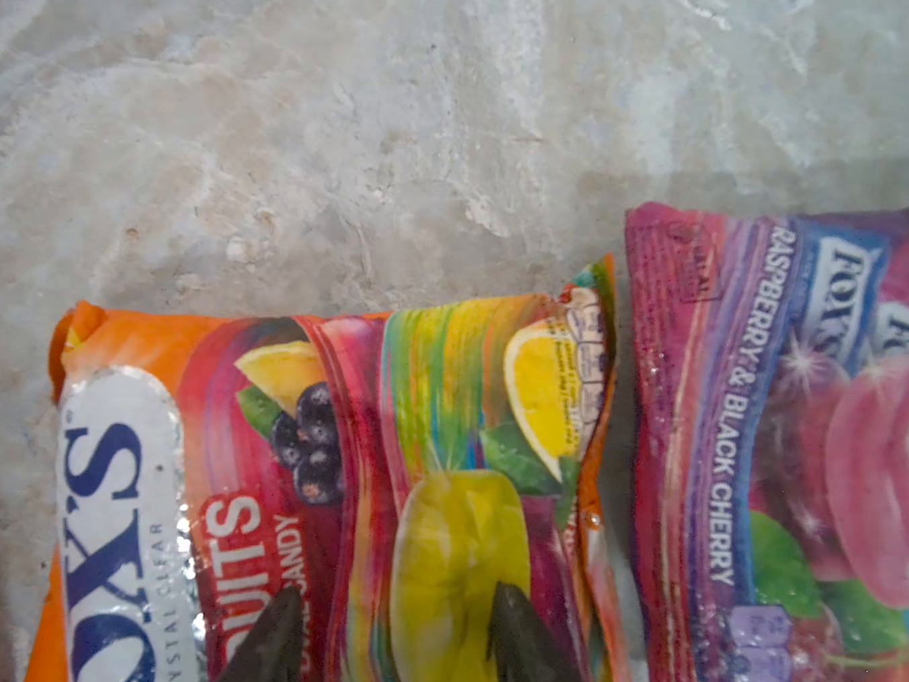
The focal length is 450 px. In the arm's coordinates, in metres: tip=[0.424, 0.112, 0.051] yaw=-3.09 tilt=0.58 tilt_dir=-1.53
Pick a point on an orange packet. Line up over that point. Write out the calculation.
Orange packet: at (138, 479)
Spot straight below the gripper: (391, 613)
Error right in the image ≈ -0.053 m
Error up in the image ≈ 0.026 m
Image right, in the arm's axes = (cos(yaw), sin(yaw)) = (cos(-3.09), sin(-3.09)) = (-0.999, -0.052)
Image up, in the arm's axes = (-sin(yaw), cos(yaw)) = (0.052, -0.999)
Move = error right × image right + error up × image up = -0.053 × (-0.999, -0.052) + 0.026 × (0.052, -0.999) = (0.054, -0.023) m
Target = tip + move = (0.424, 0.112) + (0.054, -0.023) = (0.478, 0.089) m
Distance to move = √(0.054² + (-0.023)²) = 0.059 m
Lined up before moving (within 0.02 m)? 0.059 ≥ 0.02, so no
